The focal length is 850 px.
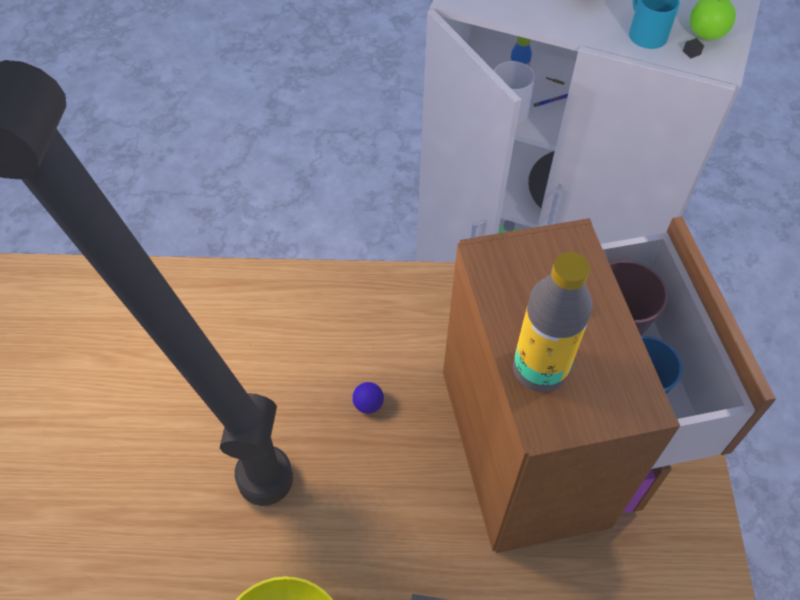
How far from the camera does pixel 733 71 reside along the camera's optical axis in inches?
61.42

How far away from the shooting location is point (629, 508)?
41.72 inches

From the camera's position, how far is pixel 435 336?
1221 mm

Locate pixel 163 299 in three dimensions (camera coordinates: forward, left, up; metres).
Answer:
(0.739, 0.206, 0.000)

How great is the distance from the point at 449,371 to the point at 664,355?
29.2cm

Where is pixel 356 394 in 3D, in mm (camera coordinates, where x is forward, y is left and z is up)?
(1127, 58, -125)

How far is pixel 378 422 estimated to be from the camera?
1.145m

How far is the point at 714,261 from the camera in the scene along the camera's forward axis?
2.346 metres

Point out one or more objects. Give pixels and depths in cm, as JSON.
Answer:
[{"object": "ball", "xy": [368, 397], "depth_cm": 112.0}]

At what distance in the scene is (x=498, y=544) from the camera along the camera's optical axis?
3.354ft

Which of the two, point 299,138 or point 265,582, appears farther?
point 299,138

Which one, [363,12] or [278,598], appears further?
[363,12]

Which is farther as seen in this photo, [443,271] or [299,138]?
[299,138]

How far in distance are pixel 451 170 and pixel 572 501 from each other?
3.480 feet

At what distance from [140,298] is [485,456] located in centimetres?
45.6

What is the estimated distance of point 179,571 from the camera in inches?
40.63

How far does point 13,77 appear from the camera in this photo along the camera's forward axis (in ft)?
1.853

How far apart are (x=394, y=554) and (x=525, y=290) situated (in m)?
0.381
